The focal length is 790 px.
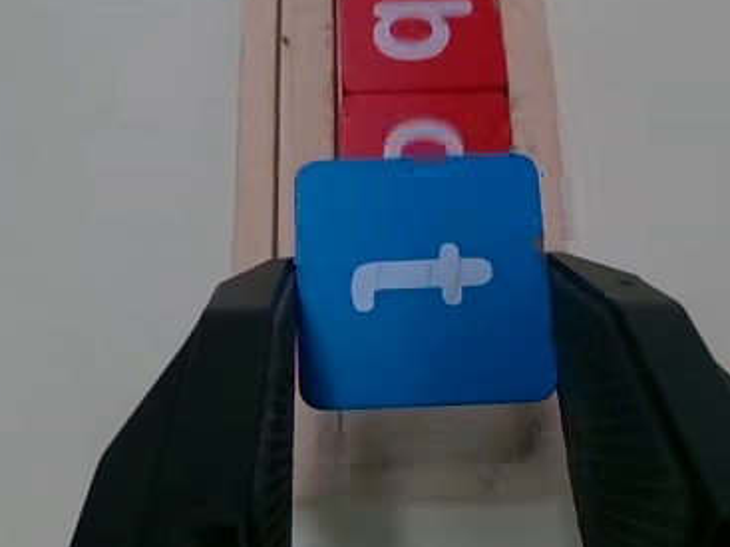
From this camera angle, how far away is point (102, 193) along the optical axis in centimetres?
15.6

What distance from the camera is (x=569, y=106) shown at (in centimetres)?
15.4

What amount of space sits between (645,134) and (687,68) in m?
0.02

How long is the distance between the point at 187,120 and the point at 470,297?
8.7 cm

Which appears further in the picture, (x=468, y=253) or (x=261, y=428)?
(x=468, y=253)

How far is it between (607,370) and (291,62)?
0.321 ft

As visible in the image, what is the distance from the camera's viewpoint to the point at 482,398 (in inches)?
3.63

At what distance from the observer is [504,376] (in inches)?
3.66

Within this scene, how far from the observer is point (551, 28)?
15.9 centimetres

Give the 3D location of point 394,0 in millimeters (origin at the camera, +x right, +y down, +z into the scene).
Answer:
(5, -48, 136)

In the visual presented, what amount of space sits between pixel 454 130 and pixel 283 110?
0.122 feet

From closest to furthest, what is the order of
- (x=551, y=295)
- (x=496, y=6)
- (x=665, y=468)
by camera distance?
(x=665, y=468), (x=551, y=295), (x=496, y=6)

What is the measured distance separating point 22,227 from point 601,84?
120 millimetres

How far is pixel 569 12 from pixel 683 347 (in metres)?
0.11

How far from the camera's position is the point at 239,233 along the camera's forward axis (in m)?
0.15

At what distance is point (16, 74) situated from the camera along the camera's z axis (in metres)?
0.17

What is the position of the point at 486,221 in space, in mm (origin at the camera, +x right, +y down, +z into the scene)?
(15, -6, 97)

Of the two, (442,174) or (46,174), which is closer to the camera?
(442,174)

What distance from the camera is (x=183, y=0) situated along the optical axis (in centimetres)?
16.6

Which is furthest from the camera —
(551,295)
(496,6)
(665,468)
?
(496,6)

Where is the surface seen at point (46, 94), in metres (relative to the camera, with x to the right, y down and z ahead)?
(-0.069, -0.039, 0.164)

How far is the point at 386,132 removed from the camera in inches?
5.15

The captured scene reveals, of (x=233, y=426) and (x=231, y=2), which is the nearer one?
(x=233, y=426)
